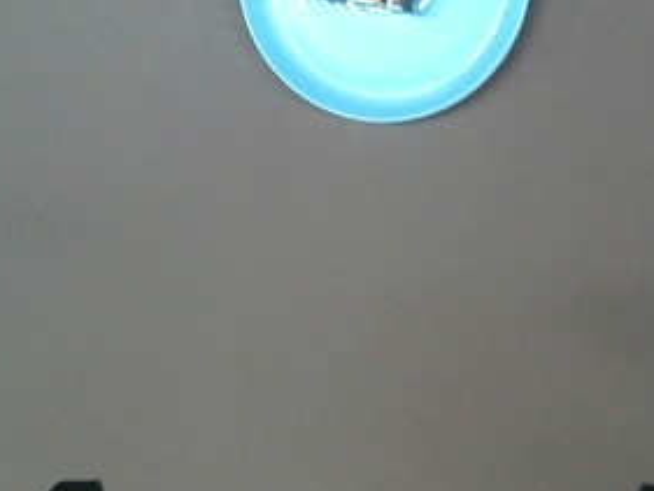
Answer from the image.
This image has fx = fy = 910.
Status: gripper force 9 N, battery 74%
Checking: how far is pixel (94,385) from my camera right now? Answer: 26.6 inches
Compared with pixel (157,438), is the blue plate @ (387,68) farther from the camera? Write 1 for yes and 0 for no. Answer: 0
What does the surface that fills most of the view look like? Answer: A plain, grayish-brown flat surface
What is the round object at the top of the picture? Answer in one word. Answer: Plate
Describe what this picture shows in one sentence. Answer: A light blue plate holding a small, shiny, partly visible item sits at the top edge of a plain grayish-brown surface, with dark gripper tips just visible at the bottom corners.
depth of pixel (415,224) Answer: 23.5 inches
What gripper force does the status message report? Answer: 9 N
